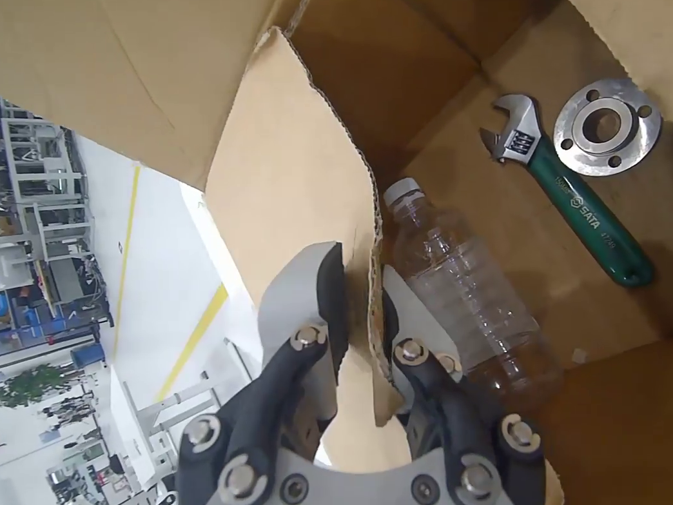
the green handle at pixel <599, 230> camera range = 19.0cm
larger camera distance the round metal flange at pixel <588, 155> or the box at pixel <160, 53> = the round metal flange
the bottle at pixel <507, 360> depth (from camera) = 20.9cm
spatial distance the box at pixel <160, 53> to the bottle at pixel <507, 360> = 26.5cm
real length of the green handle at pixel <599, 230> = 10.7cm
